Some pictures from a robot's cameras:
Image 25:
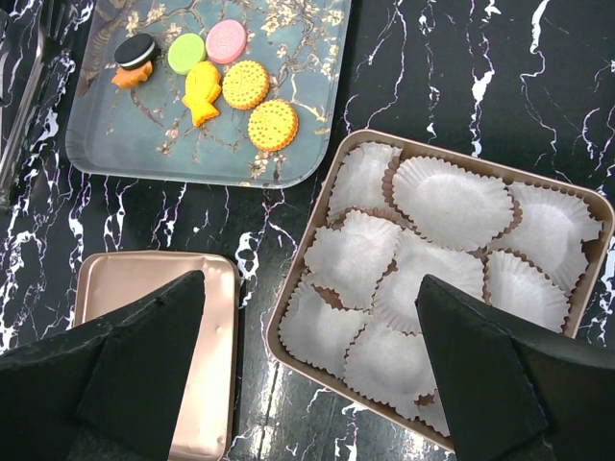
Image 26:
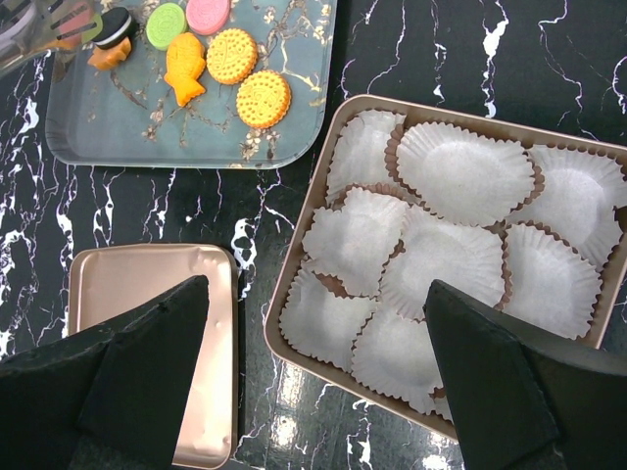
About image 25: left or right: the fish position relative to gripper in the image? left
